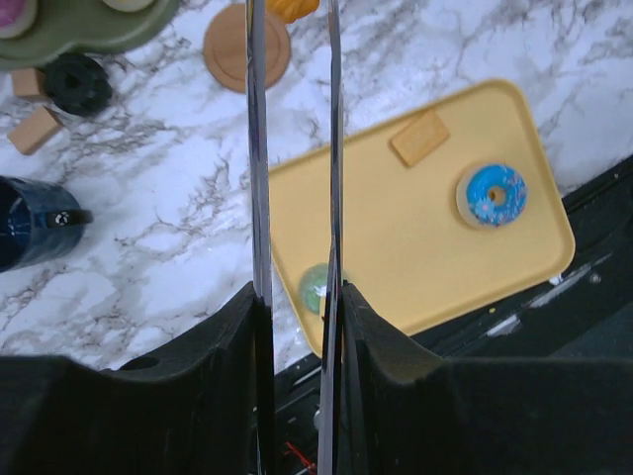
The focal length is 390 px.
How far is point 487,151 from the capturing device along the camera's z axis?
0.413m

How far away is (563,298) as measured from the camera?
428 millimetres

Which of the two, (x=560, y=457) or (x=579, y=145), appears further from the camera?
(x=579, y=145)

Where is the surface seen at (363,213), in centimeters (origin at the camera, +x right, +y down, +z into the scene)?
(4.8, -3.1, 41.7)

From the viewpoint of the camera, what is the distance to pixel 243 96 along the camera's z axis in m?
0.409

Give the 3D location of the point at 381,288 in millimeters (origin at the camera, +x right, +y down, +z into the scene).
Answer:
(68, 51, 424)

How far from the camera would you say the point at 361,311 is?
0.362ft

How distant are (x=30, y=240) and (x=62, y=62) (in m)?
0.180

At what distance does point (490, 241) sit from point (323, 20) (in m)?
0.296

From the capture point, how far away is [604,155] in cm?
41.8

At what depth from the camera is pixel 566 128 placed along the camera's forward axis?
0.415 m

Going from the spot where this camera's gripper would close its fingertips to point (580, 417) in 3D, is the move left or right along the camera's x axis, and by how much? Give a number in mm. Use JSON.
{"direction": "right", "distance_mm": 27}

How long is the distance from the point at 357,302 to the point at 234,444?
0.051 meters

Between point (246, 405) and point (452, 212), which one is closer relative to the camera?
point (246, 405)

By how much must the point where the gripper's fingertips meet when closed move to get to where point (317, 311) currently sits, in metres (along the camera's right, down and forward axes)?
(0.005, 0.052, 0.249)

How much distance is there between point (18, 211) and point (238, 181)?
23.3cm

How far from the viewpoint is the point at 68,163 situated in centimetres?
41.2

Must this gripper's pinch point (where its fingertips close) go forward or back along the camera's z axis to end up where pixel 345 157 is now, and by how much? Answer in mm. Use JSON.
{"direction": "forward", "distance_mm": 263}

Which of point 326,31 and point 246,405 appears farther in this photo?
point 326,31

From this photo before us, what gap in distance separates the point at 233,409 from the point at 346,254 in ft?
1.074

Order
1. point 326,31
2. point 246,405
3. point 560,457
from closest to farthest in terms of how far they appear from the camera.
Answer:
point 560,457
point 246,405
point 326,31

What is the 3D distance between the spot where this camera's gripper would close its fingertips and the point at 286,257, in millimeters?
273

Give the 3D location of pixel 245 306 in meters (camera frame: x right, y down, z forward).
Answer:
(-0.022, 0.019, 0.116)

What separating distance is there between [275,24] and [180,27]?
101 mm

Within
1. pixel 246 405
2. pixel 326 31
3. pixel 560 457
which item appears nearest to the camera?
pixel 560 457

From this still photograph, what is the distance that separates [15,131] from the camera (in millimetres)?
397

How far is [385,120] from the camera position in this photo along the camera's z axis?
0.412 metres
